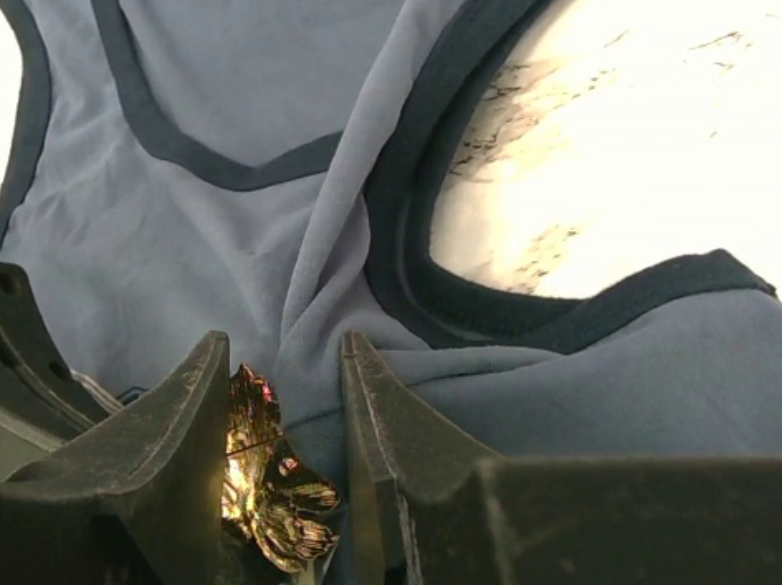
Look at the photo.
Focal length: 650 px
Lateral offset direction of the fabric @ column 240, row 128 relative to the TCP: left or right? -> Should be left.
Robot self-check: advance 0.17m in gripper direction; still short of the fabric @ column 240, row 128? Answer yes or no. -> No
